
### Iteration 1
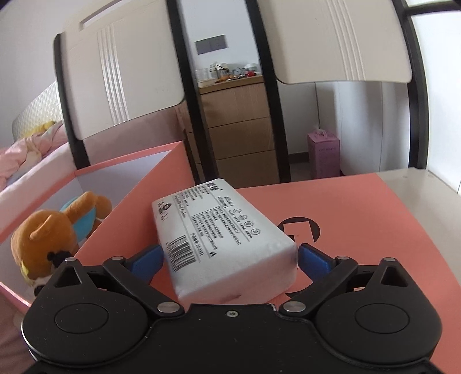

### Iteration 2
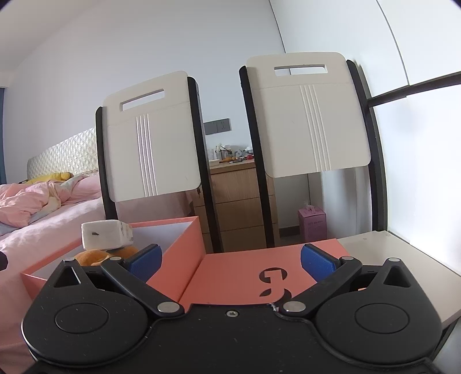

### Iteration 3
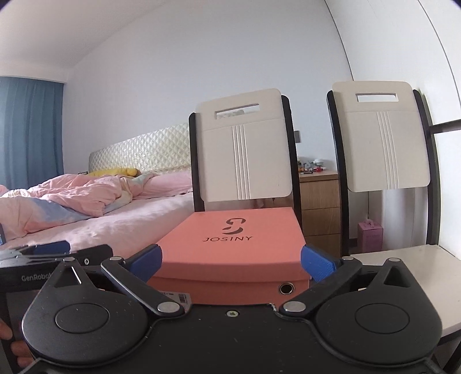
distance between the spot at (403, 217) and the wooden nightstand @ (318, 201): 0.434 m
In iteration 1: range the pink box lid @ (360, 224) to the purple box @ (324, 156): 0.830 m
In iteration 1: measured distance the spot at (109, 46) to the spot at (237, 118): 0.560 m
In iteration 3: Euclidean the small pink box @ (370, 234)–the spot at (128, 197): 1.352 m
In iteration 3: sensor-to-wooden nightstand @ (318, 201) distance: 1.002 m
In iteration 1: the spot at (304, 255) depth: 0.113 m
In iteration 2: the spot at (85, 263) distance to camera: 0.280 m
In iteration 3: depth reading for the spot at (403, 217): 0.729 m
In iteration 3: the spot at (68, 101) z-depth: 2.134 m
